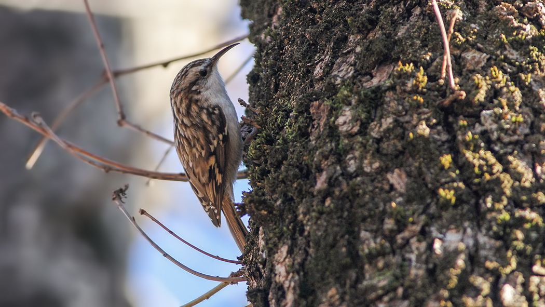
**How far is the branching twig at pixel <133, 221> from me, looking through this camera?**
About 33.1 centimetres

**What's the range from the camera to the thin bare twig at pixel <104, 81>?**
About 35.5 centimetres

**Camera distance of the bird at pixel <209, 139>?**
About 41.6 centimetres

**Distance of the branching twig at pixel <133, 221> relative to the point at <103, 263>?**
About 22.9 centimetres

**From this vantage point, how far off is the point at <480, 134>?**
About 24.3 centimetres

